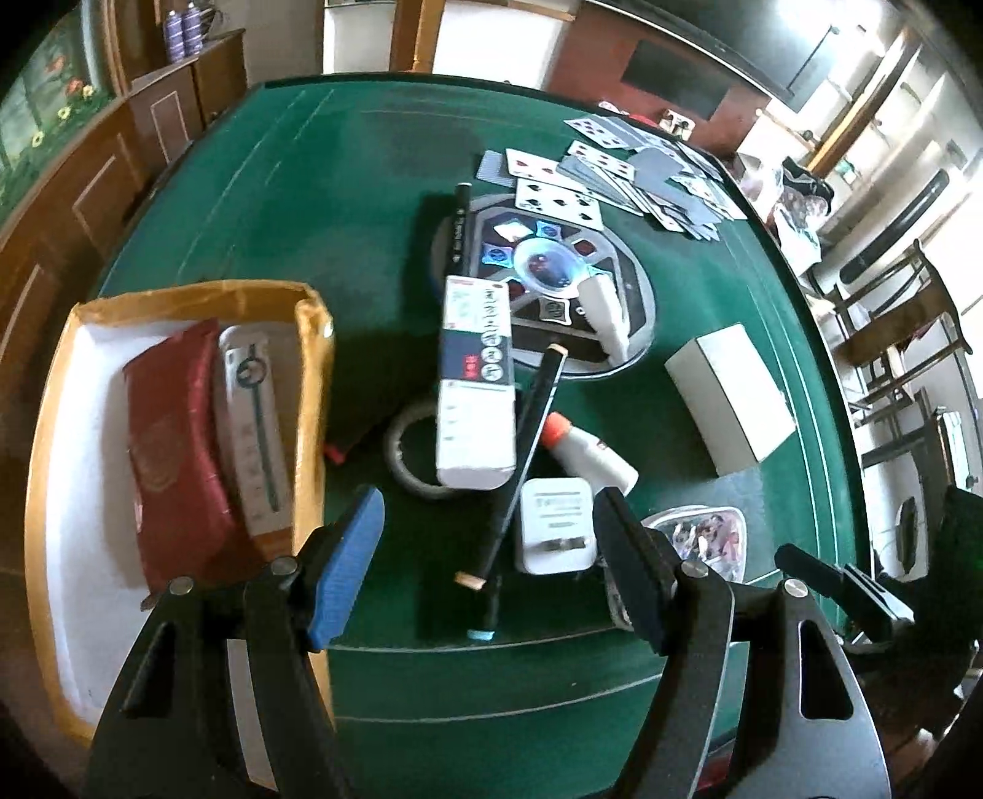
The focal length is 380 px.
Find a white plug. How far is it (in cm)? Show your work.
Position in the image: (609, 313)
Edge pixels: (591, 276), (621, 363)
Size in pixels = sqrt((621 - 591)**2 + (363 - 276)**2) = 92 px
Real size ~ 6.7 cm
Depth = focal length * real size / size in pixels = 380 * 6.7 / 92 = 27.7 cm
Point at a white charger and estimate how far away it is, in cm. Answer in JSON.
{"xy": [556, 526], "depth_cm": 18.6}
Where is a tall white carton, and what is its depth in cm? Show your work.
Position in the image: (477, 380)
Edge pixels: (439, 382), (513, 382)
Size in pixels = 513 - 439 = 74 px
Real size ~ 3.6 cm
Depth = focal length * real size / size in pixels = 380 * 3.6 / 74 = 18.5 cm
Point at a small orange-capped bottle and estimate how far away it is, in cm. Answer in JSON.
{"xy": [590, 454], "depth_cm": 20.6}
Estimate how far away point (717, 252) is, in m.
0.376
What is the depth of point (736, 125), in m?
1.248
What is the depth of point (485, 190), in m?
0.318
